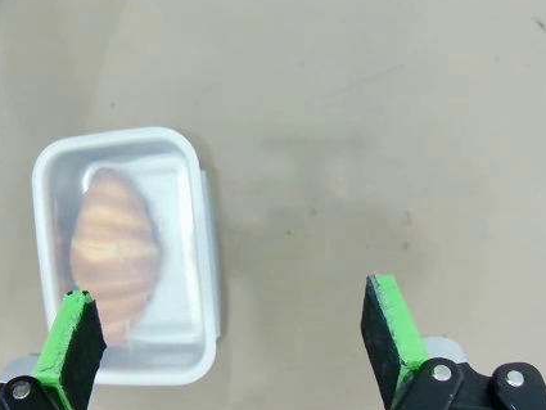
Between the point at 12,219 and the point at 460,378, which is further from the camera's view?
the point at 12,219

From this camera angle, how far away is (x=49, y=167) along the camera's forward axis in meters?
0.356

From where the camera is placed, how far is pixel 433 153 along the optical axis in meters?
0.375

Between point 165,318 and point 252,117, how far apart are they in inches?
7.27

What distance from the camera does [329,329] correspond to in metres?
0.383

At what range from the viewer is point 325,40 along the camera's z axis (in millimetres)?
373

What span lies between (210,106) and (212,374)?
231 mm

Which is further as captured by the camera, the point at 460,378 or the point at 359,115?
the point at 359,115

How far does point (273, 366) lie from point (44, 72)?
33.5 cm

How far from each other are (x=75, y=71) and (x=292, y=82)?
194 millimetres

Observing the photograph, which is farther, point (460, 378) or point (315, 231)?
point (315, 231)

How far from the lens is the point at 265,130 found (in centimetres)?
37.8

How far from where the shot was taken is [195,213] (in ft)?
1.189

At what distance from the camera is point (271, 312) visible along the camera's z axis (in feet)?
1.259

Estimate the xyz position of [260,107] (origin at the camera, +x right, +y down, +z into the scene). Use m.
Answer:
(-0.010, -0.080, 0.377)

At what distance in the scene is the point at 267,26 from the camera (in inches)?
14.73

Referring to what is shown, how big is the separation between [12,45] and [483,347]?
52.2 cm

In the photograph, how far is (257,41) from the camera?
1.230 feet

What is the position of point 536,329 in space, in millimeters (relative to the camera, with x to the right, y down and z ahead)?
(248, 117, 378)

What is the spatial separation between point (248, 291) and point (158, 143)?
0.142 meters

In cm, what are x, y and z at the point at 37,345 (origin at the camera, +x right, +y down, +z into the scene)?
(-22.1, 13.6, 39.1)
